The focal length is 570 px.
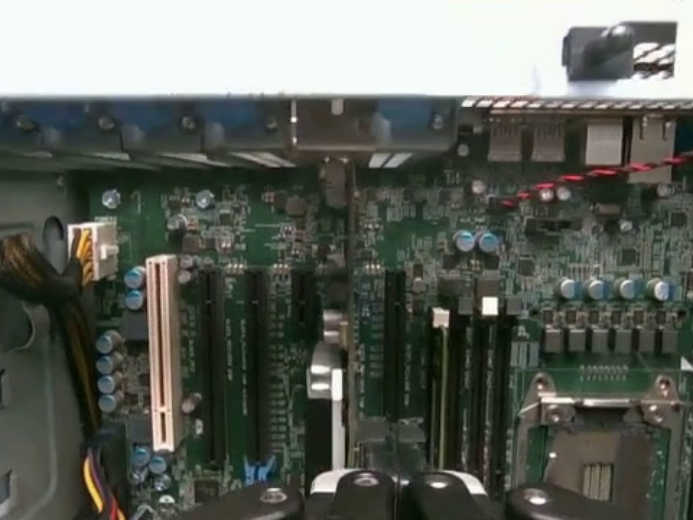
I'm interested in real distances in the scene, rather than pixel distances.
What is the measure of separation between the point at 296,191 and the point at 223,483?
14.0 centimetres

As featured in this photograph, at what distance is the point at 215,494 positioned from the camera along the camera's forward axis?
267mm

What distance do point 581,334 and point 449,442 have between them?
0.076 metres

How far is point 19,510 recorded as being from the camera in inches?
8.47

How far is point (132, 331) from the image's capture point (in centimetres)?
25.3

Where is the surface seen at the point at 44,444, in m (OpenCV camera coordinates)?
(-0.124, 0.075, 0.231)

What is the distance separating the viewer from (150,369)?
0.809 ft

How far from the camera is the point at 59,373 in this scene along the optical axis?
0.243 metres

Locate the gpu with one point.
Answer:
(354,286)

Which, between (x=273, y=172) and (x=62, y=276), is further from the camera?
(x=273, y=172)

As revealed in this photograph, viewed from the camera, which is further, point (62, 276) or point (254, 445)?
point (254, 445)

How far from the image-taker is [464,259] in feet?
0.824

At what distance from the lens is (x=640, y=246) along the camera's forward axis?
0.249 meters

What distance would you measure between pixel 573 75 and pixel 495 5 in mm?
18

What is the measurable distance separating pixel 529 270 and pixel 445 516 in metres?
0.171

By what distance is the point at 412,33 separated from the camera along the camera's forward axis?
3.82 inches

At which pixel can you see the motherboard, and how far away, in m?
(588, 243), 0.249 m

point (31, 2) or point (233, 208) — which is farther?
point (233, 208)

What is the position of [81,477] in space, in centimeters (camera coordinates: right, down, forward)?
(-12.2, 10.0, 26.0)
